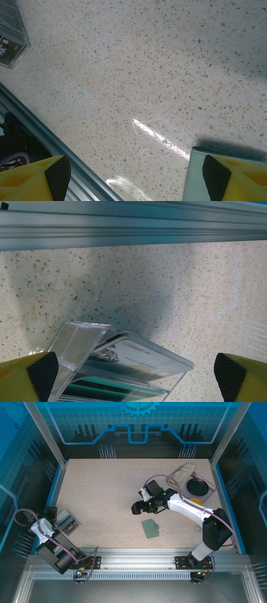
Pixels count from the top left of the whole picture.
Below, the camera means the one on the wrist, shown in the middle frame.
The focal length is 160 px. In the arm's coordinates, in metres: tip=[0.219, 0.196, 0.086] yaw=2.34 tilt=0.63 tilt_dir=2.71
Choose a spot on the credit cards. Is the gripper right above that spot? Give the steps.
Credit cards: pixel (141, 361)
Spot straight below the gripper: (123, 349)
Offset right in the picture ≈ 0.019 m
Offset up in the picture ≈ -0.018 m
Picture right, in the arm's axes = (cos(yaw), sin(yaw)) = (cos(2.34), sin(2.34)) = (-0.696, 0.718)
Picture up, in the arm's axes = (-sin(yaw), cos(yaw)) = (-0.718, -0.696)
Move = offset right × picture right + offset up × picture up = 0.019 × (-0.696, 0.718) + (-0.018) × (-0.718, -0.696) = (0.000, 0.026) m
Goal = tip + move = (0.219, 0.196) + (0.000, 0.026) = (0.219, 0.222) m
Distance to move = √(0.000² + 0.026²) = 0.026 m
Lined up (within 0.02 m)? 0.026 ≥ 0.02, so no
